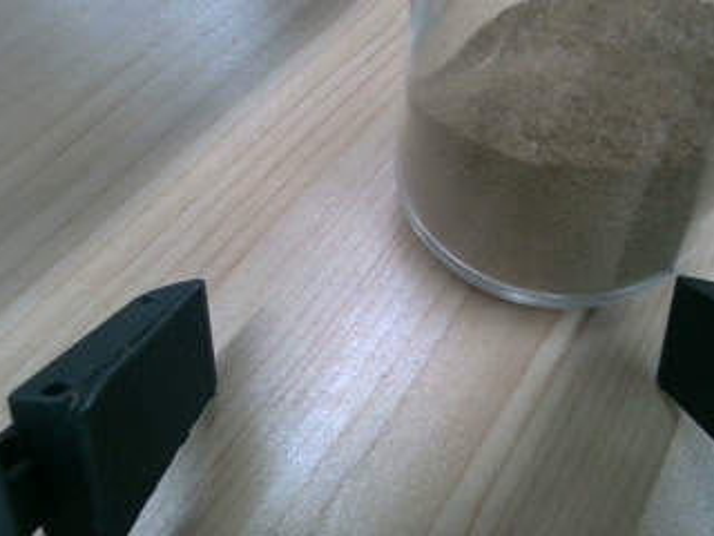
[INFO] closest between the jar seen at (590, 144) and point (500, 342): the jar seen at (590, 144)
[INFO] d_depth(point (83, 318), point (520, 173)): 47mm
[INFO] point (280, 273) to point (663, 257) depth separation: 39mm
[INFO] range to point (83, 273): 154mm
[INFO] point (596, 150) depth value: 89mm
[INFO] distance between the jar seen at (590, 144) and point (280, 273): 92mm
